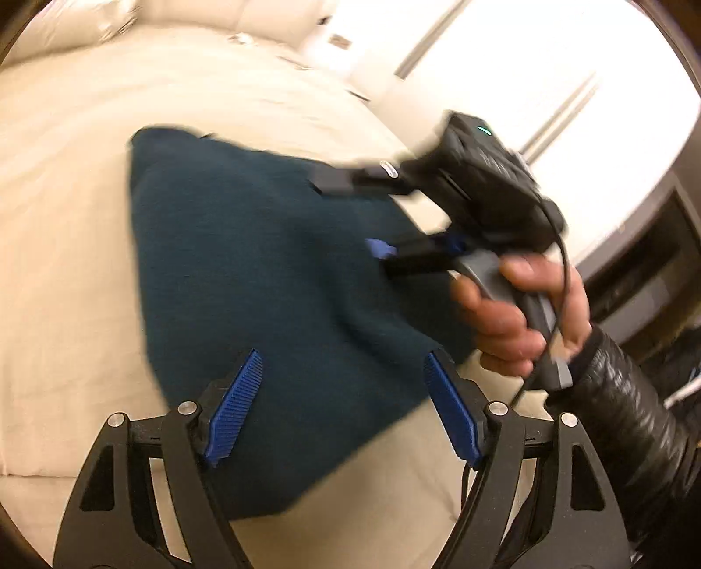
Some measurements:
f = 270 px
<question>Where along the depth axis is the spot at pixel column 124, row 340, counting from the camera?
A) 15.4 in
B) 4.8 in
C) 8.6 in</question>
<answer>B)</answer>
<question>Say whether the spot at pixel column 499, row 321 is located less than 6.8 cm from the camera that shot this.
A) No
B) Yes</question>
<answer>A)</answer>
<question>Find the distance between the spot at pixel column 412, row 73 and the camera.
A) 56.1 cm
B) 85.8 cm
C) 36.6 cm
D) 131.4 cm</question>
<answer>D)</answer>
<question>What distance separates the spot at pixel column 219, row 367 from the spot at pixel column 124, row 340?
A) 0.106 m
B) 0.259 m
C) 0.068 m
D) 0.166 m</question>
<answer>C)</answer>
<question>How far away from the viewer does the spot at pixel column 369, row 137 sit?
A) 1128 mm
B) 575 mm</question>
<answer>B)</answer>
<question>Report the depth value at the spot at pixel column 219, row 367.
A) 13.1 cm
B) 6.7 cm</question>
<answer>A)</answer>
